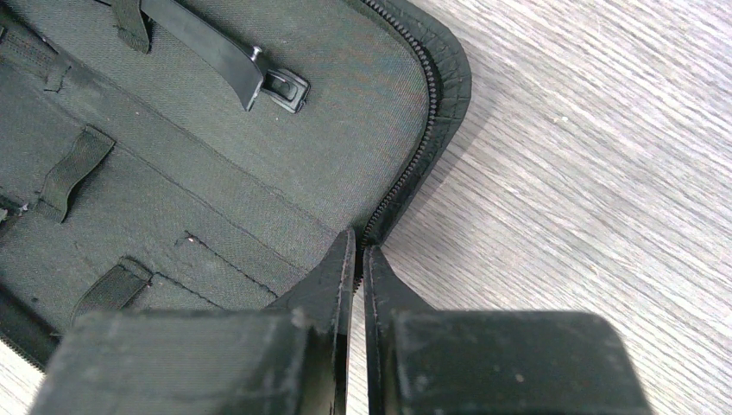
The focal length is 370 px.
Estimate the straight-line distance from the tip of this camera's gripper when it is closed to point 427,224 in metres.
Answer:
0.029

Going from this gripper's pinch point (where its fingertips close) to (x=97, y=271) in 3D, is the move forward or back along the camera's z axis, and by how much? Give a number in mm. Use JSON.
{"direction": "forward", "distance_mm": 20}

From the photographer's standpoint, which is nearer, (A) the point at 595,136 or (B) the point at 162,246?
(A) the point at 595,136

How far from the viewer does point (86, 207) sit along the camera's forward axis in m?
0.167

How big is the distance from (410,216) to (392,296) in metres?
0.065

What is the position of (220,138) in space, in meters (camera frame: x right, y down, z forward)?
(-0.060, -0.029, 0.152)

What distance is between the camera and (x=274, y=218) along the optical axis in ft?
0.504

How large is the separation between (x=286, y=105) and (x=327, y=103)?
0.016 meters

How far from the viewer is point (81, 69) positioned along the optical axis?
15.8cm

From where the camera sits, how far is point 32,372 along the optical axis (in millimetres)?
210

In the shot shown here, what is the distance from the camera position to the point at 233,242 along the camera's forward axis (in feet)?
0.518

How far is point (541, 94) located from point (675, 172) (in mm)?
53

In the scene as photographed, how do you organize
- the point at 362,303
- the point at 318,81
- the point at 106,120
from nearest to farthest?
the point at 362,303
the point at 318,81
the point at 106,120

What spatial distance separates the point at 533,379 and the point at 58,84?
0.208 meters

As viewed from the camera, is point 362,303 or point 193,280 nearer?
point 362,303

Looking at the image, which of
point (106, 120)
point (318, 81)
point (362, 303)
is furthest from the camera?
point (106, 120)

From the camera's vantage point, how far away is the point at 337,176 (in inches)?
5.74

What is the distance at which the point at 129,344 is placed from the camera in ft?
0.106

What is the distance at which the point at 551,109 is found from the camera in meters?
0.133

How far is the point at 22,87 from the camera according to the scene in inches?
6.43

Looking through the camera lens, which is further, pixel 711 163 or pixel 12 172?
pixel 12 172

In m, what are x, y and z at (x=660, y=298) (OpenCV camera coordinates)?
(0.108, 0.033, 0.137)

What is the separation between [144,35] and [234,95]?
43 millimetres

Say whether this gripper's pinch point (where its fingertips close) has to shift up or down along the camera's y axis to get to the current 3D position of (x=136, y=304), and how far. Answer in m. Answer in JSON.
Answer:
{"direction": "down", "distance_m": 0.026}

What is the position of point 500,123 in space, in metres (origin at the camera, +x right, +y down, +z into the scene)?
(0.049, -0.032, 0.138)

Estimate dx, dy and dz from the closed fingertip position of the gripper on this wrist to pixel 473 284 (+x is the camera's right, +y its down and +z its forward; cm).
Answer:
(4.5, 1.3, 0.1)

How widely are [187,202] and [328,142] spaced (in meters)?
0.068
